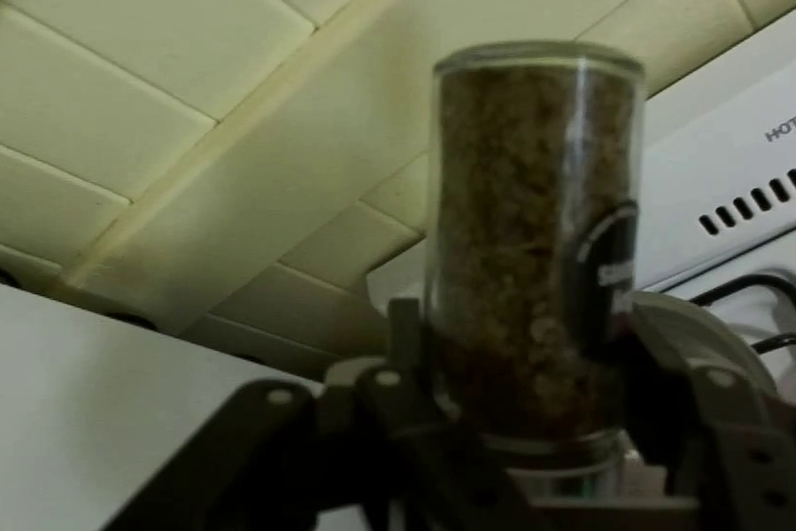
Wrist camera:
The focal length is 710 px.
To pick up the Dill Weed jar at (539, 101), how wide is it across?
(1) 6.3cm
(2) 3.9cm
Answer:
(2) 3.9cm
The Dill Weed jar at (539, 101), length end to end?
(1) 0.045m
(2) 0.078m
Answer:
(2) 0.078m
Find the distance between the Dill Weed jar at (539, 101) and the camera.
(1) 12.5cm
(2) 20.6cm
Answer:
(1) 12.5cm
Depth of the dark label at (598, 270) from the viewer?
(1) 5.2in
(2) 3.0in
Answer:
(1) 5.2in
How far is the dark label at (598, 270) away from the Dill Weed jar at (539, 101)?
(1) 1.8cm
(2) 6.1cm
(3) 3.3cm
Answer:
(3) 3.3cm
